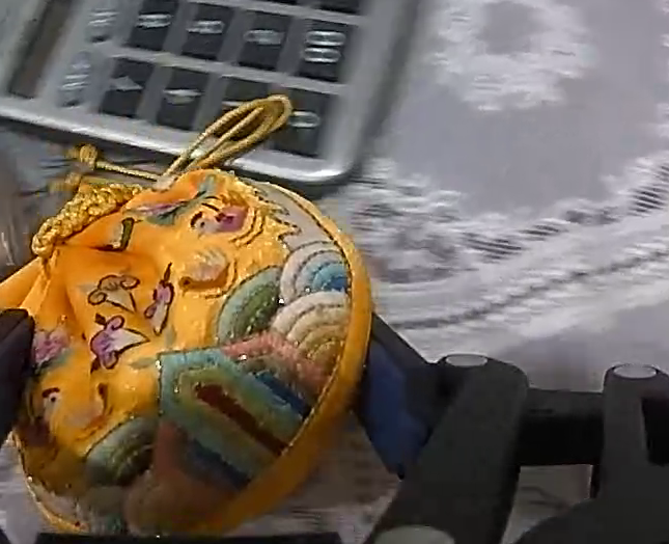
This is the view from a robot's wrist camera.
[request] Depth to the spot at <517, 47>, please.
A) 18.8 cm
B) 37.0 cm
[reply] A
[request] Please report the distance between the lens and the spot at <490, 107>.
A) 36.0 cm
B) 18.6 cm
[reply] B
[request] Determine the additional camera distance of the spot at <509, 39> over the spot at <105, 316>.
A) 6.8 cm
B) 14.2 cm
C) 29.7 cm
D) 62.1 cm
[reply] A
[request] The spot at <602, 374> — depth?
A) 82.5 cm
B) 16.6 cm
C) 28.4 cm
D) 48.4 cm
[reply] B
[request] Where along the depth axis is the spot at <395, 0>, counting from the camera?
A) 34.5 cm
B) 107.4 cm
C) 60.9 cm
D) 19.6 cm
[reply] D
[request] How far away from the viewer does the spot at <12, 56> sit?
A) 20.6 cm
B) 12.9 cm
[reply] A
